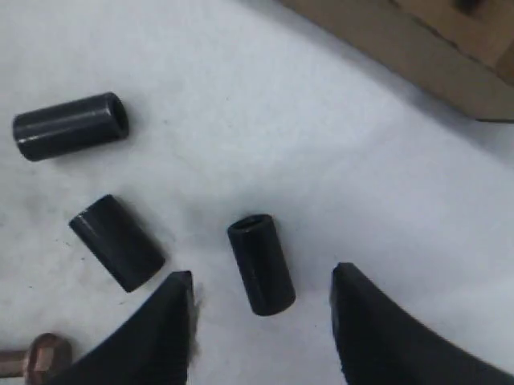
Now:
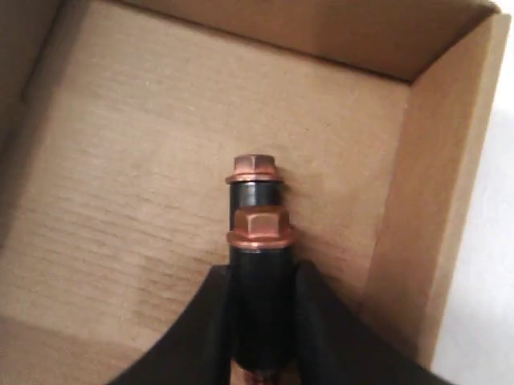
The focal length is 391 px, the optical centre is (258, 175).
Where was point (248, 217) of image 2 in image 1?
moved
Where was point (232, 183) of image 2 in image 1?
moved
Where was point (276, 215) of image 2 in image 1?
moved
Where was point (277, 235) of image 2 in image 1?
moved
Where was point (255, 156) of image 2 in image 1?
moved
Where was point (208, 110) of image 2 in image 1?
out of view
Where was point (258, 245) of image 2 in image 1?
moved
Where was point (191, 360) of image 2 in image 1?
on the gripper
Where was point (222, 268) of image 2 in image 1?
on the gripper
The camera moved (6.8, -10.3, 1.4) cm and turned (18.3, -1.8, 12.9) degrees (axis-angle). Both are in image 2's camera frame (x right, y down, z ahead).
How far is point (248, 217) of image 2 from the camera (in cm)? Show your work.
In image 1: it moved, so can't triangulate
Estimated depth: about 10.4 cm
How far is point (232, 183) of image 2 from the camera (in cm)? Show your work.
In image 1: it moved, so can't triangulate
Estimated depth: about 11.4 cm
